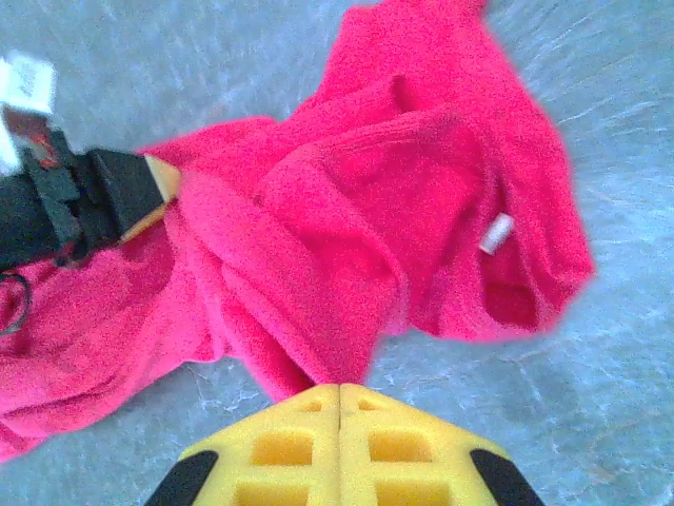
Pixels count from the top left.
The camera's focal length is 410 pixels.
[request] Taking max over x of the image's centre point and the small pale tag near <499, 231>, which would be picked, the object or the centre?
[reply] The object
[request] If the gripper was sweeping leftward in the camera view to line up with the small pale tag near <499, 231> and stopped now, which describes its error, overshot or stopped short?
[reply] Overshot
